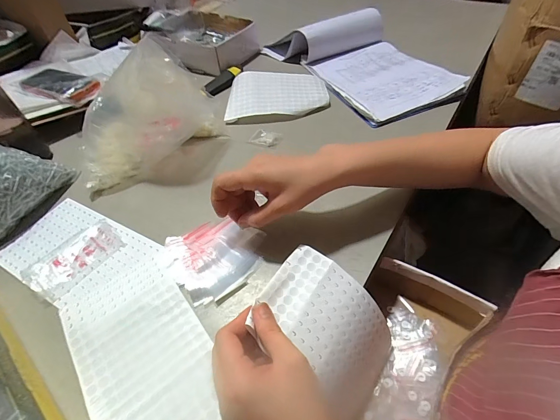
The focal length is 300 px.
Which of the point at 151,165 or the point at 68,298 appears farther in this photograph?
the point at 151,165

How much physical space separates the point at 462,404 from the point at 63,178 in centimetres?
59.1

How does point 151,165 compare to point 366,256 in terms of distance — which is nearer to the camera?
point 366,256

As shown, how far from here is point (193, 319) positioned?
0.336 meters

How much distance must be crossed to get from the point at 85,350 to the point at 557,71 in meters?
0.806

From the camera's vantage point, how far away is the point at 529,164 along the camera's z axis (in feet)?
0.992

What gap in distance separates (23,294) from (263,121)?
435 mm

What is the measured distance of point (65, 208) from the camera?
466mm

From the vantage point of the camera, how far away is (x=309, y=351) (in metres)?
0.298

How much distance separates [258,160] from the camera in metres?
0.339

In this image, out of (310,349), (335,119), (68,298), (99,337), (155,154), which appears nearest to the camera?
(310,349)

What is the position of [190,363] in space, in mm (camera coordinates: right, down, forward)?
(-91, 157, 310)

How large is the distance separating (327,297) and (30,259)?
39.6 centimetres

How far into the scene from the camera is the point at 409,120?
1.819ft

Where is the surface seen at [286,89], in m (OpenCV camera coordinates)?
(0.013, -0.238, 0.599)

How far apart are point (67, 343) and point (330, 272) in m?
0.298

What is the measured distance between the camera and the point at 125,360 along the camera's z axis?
31.6 centimetres

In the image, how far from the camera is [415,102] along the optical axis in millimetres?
555

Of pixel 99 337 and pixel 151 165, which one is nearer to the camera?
pixel 99 337

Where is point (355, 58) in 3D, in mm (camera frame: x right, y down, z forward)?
(170, -343, 688)

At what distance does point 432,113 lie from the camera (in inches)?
22.12

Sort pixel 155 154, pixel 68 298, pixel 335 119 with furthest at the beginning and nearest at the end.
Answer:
pixel 335 119 → pixel 155 154 → pixel 68 298

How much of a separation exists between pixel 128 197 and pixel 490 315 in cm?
51.2
